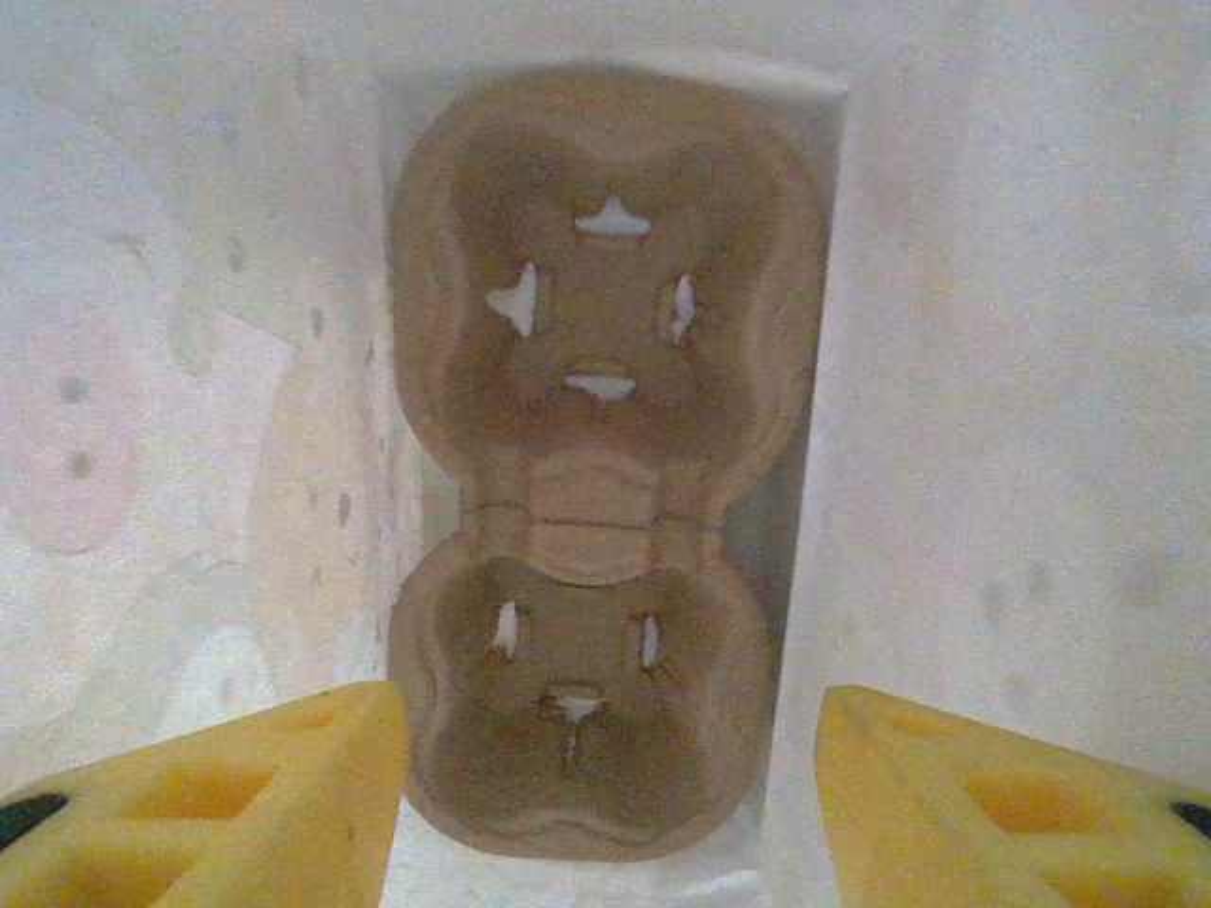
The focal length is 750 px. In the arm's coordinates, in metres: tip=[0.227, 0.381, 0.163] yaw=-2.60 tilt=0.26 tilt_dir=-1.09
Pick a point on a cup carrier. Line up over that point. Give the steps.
Cup carrier: pixel (591, 473)
Spot straight below the gripper: (603, 493)
Gap right in the image ≈ -0.004 m
Gap up in the image ≈ 0.005 m
Image right, in the arm's axes = (cos(yaw), sin(yaw)) = (cos(-2.60), sin(-2.60)) = (-0.857, -0.516)
Image up, in the arm's axes = (-sin(yaw), cos(yaw)) = (0.516, -0.857)
Move = gap right * image right + gap up * image up = -0.004 * (-0.857, -0.516) + 0.005 * (0.516, -0.857) = (0.006, -0.002) m
Target = tip + move = (0.227, 0.381) + (0.006, -0.002) = (0.233, 0.379) m
Distance to move = sqrt(0.006^2 + (-0.002)^2) = 0.006 m
Lined up already (within 0.02 m)? 0.006 < 0.02, so yes
